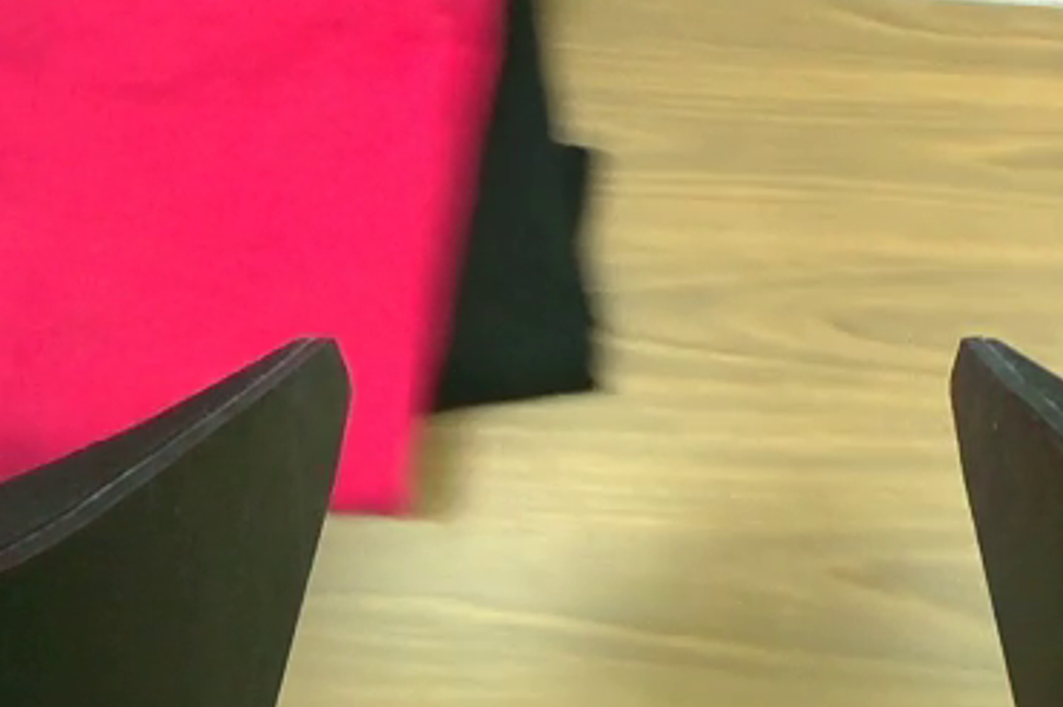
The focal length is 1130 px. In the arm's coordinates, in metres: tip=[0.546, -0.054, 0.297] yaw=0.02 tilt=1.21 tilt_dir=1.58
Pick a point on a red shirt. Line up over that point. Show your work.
Red shirt: pixel (84, 184)
Spot straight below the gripper: (658, 521)
Error right in the image ≈ -0.182 m
Error up in the image ≈ 0.097 m
Image right, in the arm's axes = (cos(yaw), sin(yaw)) = (cos(0.02), sin(0.02)) = (1.000, 0.020)
Image up, in the arm's axes = (-sin(yaw), cos(yaw)) = (-0.020, 1.000)
Move = error right × image right + error up × image up = -0.182 × (1.000, 0.020) + 0.097 × (-0.020, 1.000) = (-0.184, 0.093) m
Target = tip + move = (0.546, -0.054) + (-0.184, 0.093) = (0.362, 0.039) m
Length of the move = √((-0.184)² + 0.093²) = 0.206 m
Lined up to begin with (within 0.02 m)? 0.206 ≥ 0.02, so no
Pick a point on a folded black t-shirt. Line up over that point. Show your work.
Folded black t-shirt: pixel (520, 259)
Spot straight below the gripper: (658, 521)
Error right in the image ≈ -0.050 m
Error up in the image ≈ 0.089 m
Image right, in the arm's axes = (cos(yaw), sin(yaw)) = (cos(0.02), sin(0.02)) = (1.000, 0.020)
Image up, in the arm's axes = (-sin(yaw), cos(yaw)) = (-0.020, 1.000)
Move = error right × image right + error up × image up = -0.050 × (1.000, 0.020) + 0.089 × (-0.020, 1.000) = (-0.052, 0.088) m
Target = tip + move = (0.546, -0.054) + (-0.052, 0.088) = (0.494, 0.034) m
Length of the move = √((-0.052)² + 0.088²) = 0.102 m
Lined up to begin with (within 0.02 m)? 0.102 ≥ 0.02, so no
